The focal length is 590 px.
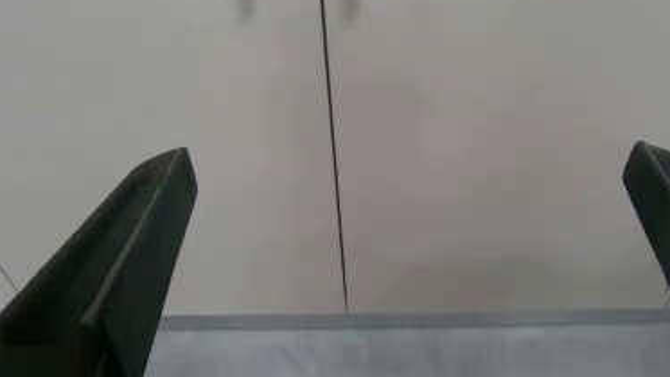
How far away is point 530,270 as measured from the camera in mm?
661

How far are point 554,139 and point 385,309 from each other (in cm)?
30.2

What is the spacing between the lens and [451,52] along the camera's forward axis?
0.47 meters

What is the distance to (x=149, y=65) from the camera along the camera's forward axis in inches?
19.14

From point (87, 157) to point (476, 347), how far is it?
55.1 cm

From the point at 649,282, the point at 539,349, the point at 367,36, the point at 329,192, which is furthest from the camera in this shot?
the point at 539,349

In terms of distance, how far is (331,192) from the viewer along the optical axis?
22.81 inches

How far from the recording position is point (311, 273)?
66.9 cm

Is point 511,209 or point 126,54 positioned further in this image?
point 511,209

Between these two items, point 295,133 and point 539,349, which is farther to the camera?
point 539,349

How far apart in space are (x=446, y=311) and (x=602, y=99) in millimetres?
332

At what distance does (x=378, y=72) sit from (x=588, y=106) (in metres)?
0.19

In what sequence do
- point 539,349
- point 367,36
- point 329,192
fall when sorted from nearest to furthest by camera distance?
1. point 367,36
2. point 329,192
3. point 539,349

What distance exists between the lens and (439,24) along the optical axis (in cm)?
45.2

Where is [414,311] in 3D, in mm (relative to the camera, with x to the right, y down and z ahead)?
(97, 152, 714)

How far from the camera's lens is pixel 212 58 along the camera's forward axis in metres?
0.48

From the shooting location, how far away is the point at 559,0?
43.5 cm

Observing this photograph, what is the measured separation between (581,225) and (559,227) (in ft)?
0.07

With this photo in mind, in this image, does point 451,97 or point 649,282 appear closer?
point 451,97

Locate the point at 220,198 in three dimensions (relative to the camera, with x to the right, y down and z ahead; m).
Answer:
(-0.115, 0.010, 0.589)

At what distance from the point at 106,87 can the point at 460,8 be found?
0.986ft

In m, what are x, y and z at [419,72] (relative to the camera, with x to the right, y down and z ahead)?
(0.070, -0.097, 0.483)

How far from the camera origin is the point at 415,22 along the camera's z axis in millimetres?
452
